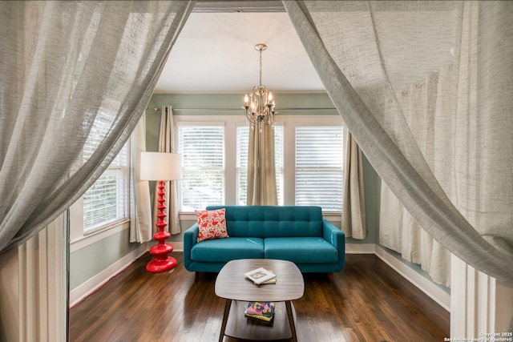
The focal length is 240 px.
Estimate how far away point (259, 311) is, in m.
1.883
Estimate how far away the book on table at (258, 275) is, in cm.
193.2
